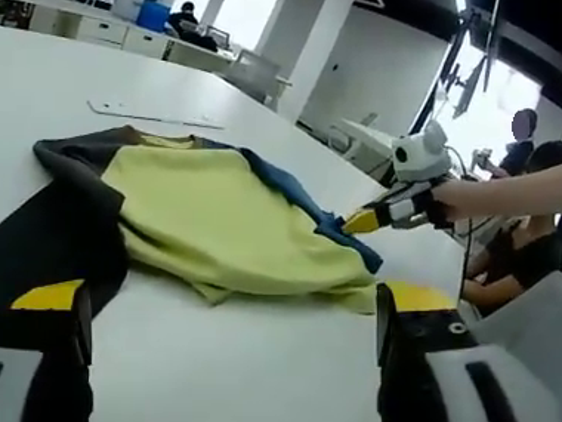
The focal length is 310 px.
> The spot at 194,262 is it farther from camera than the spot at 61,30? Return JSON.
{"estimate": false}
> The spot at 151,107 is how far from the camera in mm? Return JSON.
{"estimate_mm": 530}
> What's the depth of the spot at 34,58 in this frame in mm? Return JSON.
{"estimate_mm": 440}
